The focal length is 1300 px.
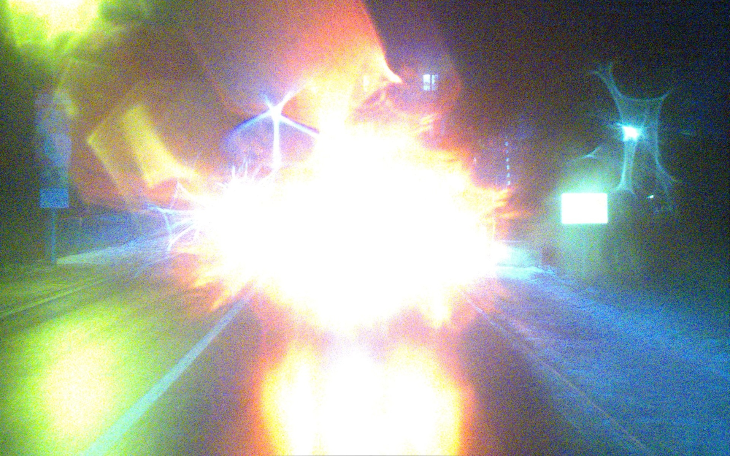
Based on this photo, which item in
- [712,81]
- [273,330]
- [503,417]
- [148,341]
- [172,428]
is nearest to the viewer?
[172,428]

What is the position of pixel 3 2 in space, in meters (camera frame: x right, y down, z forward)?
(-6.88, -4.21, 24.99)

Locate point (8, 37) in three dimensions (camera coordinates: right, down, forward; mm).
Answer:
(-6542, -3422, 24091)

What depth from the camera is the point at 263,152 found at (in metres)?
76.5

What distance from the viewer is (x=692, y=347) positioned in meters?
12.8

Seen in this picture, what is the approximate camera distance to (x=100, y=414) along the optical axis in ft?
30.4

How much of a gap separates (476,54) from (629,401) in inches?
1667

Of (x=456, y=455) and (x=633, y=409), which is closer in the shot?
(x=456, y=455)

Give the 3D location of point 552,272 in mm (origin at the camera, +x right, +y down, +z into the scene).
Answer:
(3811, 980, 26191)

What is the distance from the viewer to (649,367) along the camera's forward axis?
11667mm

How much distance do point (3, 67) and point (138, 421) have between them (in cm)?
1639

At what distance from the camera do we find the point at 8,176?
129 feet

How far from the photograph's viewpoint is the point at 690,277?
21.8 metres

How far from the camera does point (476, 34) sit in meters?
49.8

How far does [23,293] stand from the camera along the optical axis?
19.8 m

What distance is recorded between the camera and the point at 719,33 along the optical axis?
82.9 ft

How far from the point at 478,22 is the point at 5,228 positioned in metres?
19.8

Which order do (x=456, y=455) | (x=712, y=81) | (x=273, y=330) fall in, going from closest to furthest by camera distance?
(x=456, y=455) → (x=273, y=330) → (x=712, y=81)

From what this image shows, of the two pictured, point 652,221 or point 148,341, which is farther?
point 652,221

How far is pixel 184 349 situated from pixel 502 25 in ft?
132

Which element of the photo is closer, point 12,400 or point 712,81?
point 12,400

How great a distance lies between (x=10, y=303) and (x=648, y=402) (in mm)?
10979

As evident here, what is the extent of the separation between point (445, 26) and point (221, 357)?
4040 cm
